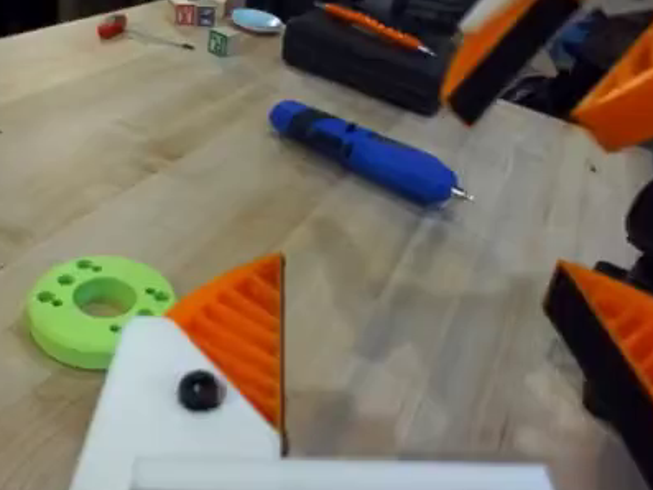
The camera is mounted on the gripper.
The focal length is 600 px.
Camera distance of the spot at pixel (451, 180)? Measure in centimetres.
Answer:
58.1 cm
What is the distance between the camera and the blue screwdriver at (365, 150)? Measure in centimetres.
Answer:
59.1 cm
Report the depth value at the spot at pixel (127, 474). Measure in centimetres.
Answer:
13.9 cm
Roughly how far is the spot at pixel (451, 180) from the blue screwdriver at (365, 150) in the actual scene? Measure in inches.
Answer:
3.4 in
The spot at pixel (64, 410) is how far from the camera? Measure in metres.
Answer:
0.312 m
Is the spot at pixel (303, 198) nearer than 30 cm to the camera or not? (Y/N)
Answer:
N
